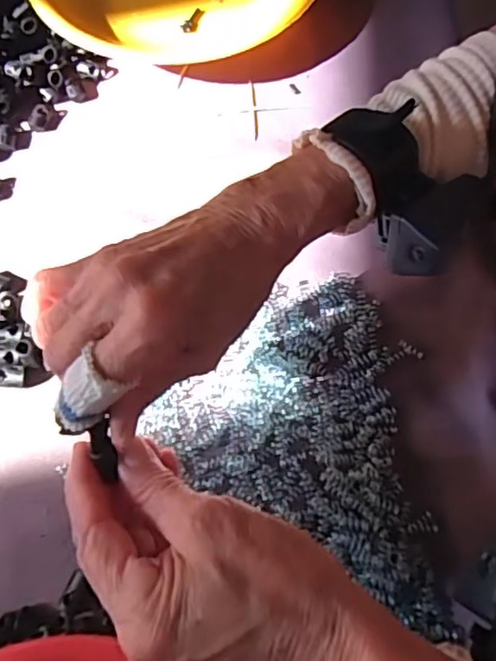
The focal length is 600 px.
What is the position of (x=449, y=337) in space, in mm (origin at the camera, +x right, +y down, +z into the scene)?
(126, 1, 379)

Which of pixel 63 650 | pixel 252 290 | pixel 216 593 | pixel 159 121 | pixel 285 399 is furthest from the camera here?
pixel 159 121

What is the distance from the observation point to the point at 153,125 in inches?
17.69

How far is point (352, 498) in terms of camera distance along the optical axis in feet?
1.17

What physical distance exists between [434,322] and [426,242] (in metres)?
0.12

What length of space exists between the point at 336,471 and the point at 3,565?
0.629 ft

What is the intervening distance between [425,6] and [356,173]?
10.96 inches

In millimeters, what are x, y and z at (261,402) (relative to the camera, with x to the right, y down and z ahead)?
(8, 40, 374)

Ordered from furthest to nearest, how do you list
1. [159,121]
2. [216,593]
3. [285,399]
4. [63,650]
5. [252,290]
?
[159,121] > [285,399] > [63,650] > [252,290] > [216,593]

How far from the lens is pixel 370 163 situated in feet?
0.98

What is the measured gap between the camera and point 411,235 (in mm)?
283

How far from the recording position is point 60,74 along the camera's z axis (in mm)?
440

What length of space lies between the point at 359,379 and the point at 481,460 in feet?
0.26

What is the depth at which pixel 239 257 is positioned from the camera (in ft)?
0.84

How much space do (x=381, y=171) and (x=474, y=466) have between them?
17.5 cm

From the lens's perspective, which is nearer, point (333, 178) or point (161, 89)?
point (333, 178)

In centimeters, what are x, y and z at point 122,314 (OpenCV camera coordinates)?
(-5.0, -0.8, 24.0)

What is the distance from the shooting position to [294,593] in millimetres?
239

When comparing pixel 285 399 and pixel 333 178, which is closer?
pixel 333 178

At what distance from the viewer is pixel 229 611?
0.23 metres

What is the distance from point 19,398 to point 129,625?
0.18m

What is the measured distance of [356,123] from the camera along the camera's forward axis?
0.975 feet

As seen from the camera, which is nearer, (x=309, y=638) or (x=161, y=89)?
(x=309, y=638)
